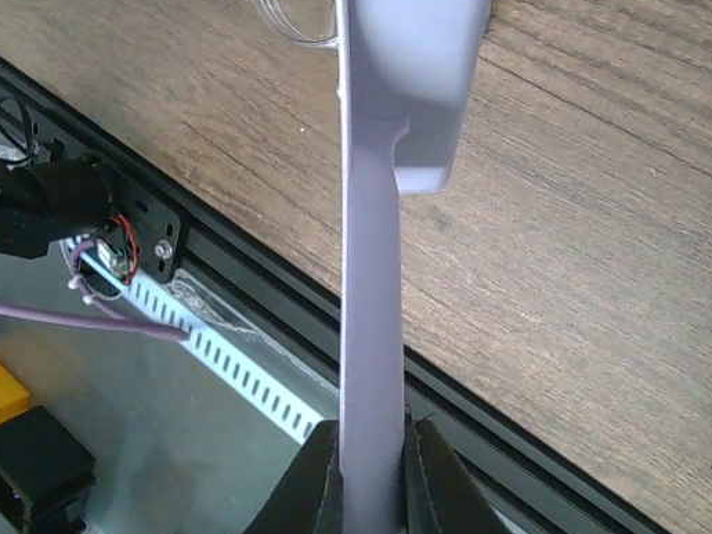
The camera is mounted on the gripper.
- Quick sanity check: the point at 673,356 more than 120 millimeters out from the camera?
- yep
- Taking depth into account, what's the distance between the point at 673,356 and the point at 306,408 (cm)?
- 25.6 centimeters
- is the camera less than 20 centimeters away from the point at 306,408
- nope
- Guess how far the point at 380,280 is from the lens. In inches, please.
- 3.2 inches
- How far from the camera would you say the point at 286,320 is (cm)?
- 40.4 centimeters
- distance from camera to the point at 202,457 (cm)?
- 50.5 centimeters
